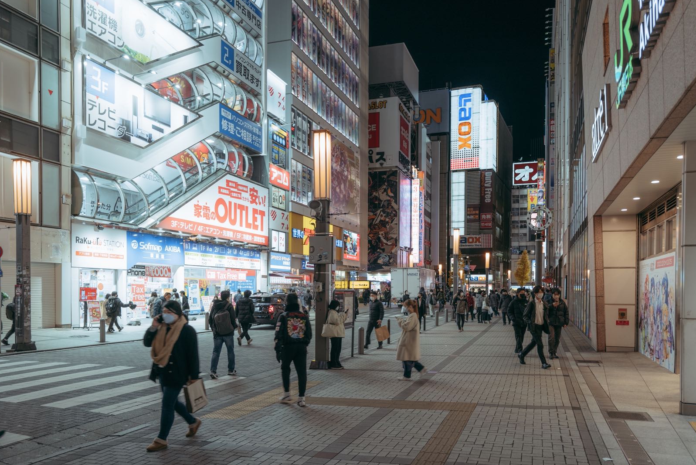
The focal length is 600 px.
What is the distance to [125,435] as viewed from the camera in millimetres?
7627

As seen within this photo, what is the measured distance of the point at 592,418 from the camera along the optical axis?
8329mm

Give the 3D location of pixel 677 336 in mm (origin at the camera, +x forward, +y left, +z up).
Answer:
(11962, -6583, -2068)

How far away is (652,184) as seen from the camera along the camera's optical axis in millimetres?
12057

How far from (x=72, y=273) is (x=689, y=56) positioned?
24.2 m

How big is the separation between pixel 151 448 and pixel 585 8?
2094cm

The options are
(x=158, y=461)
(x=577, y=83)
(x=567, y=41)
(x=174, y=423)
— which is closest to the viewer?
(x=158, y=461)

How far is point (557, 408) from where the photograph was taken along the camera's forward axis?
9087mm

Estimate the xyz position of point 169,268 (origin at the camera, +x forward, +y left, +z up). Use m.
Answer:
(32.18, 9.59, -1.90)

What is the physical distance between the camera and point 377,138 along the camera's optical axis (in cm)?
7699

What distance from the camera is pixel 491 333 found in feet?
81.2

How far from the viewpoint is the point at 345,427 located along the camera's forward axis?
787 centimetres

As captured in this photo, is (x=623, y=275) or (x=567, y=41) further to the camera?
(x=567, y=41)

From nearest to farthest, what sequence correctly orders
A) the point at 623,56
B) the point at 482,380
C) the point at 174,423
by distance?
the point at 174,423, the point at 623,56, the point at 482,380

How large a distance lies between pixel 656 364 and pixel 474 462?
382 inches

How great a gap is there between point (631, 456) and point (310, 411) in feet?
14.3

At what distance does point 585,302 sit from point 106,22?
911 inches

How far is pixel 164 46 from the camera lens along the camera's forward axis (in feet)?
103

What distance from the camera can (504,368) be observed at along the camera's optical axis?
13836mm

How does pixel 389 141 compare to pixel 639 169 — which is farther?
pixel 389 141

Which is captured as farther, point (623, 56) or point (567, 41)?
point (567, 41)

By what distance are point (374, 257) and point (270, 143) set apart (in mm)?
36589

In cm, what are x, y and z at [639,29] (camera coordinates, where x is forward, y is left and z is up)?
(839, -409, 284)
